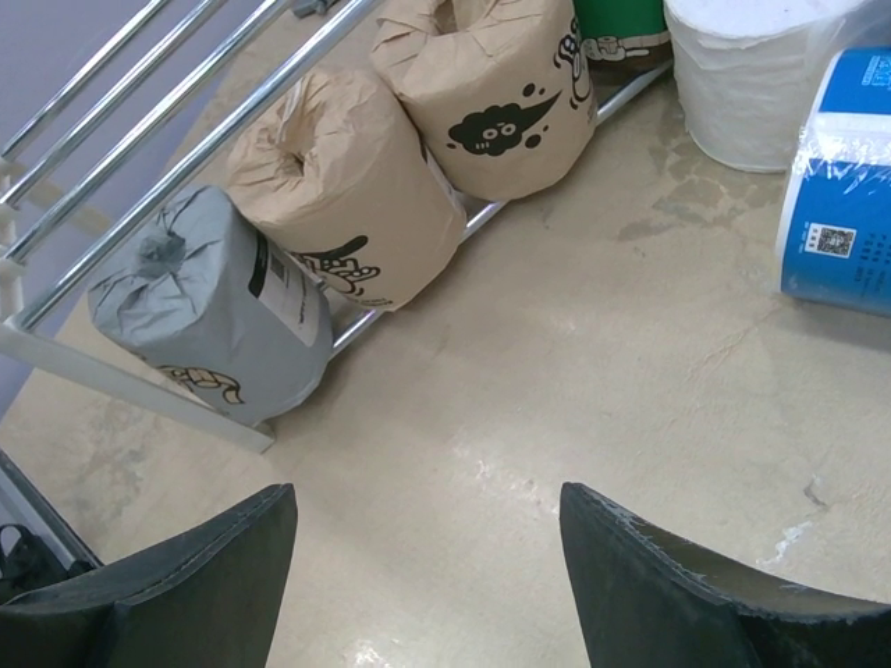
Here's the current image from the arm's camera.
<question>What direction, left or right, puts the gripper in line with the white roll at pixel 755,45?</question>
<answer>right</answer>
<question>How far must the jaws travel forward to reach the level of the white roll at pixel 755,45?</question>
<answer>20.3 cm</answer>
